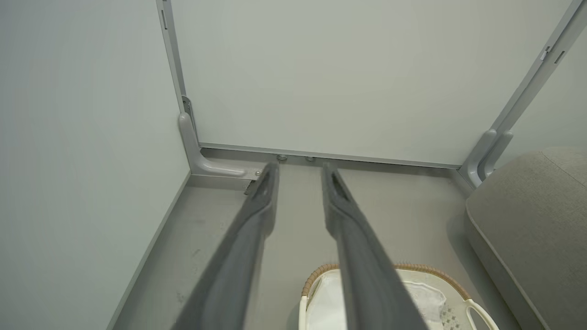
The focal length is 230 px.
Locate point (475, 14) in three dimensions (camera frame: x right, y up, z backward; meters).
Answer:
(0.438, 0.345, -0.512)

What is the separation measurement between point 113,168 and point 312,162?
623mm

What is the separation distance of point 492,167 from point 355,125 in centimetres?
55.5

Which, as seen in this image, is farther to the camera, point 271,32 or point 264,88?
point 264,88

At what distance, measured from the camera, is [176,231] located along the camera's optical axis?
568mm

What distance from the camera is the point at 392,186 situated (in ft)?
2.591

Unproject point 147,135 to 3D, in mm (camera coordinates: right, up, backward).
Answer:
(-272, 39, -408)

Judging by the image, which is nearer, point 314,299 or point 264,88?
point 314,299

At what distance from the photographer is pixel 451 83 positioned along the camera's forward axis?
61.8cm

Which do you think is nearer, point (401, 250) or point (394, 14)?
point (394, 14)

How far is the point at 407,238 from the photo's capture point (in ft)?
2.059

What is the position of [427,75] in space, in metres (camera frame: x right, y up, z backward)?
(0.368, 0.224, -0.604)

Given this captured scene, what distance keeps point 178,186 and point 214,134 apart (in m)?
0.217

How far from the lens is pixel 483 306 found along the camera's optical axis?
1.618 ft

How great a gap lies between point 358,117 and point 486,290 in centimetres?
55.6

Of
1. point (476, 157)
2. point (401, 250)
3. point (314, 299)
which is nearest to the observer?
point (314, 299)

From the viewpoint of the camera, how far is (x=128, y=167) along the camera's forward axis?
1.186ft

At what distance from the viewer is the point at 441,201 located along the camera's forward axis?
2.472 ft

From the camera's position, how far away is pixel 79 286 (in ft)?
0.902

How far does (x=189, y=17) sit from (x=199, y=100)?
209 millimetres

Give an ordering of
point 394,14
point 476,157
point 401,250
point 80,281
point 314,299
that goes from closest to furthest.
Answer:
point 80,281 < point 314,299 < point 394,14 < point 401,250 < point 476,157

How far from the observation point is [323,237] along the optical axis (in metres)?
0.600

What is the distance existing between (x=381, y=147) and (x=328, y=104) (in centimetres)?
25.1
